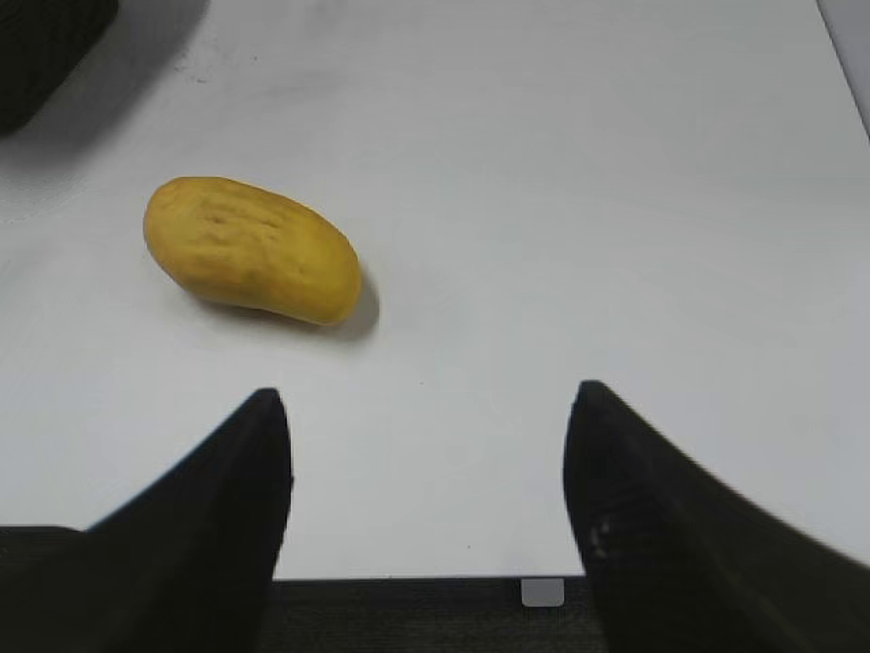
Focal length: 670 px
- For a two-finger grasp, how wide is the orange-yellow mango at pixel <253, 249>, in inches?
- 2.3 in
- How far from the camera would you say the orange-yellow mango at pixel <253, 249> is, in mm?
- 308 mm
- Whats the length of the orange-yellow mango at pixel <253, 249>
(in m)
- 0.107 m
